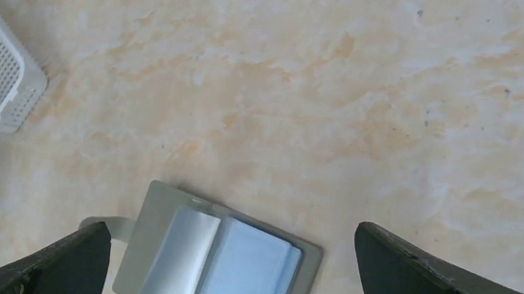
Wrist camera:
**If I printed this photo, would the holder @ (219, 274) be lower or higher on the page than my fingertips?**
Lower.

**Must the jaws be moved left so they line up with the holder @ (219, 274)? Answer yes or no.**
Yes.

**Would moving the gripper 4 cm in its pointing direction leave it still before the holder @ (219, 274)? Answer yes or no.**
Yes.

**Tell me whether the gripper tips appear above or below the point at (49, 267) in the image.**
Above.

